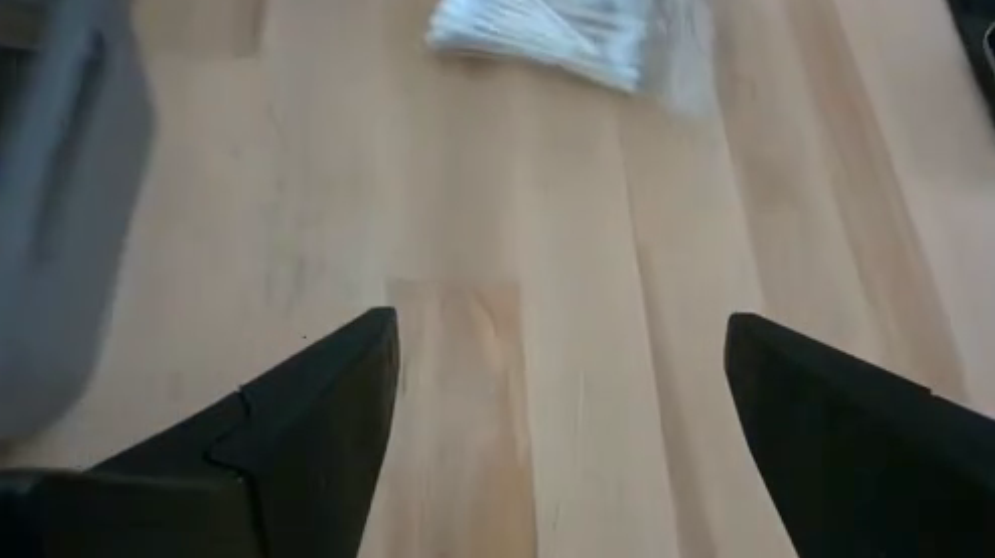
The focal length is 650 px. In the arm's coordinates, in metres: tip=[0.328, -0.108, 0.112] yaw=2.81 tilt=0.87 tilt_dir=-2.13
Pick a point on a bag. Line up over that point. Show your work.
Bag: at (548, 5)
Going straight down, the gripper lands at: (457, 439)
Error right in the picture ≈ 0.024 m
Error up in the picture ≈ 0.153 m
Picture right, in the arm's axes = (cos(yaw), sin(yaw)) = (cos(2.81), sin(2.81)) = (-0.946, 0.326)
Picture up, in the arm's axes = (-sin(yaw), cos(yaw)) = (-0.326, -0.946)
Move = error right × picture right + error up × picture up = 0.024 × (-0.946, 0.326) + 0.153 × (-0.326, -0.946) = (-0.073, -0.137) m
Target = tip + move = (0.328, -0.108) + (-0.073, -0.137) = (0.255, -0.245) m
Length of the move = √((-0.073)² + (-0.137)²) = 0.155 m
Lined up already (within 0.02 m)? 0.155 ≥ 0.02, so no
